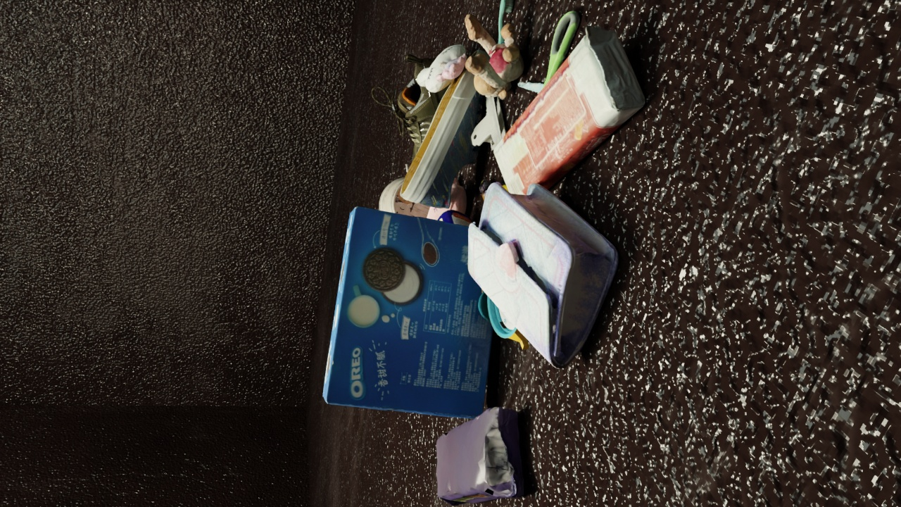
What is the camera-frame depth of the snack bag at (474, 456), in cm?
77.8
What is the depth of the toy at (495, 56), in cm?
80.6
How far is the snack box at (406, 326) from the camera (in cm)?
80.1
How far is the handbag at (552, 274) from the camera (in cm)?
62.2
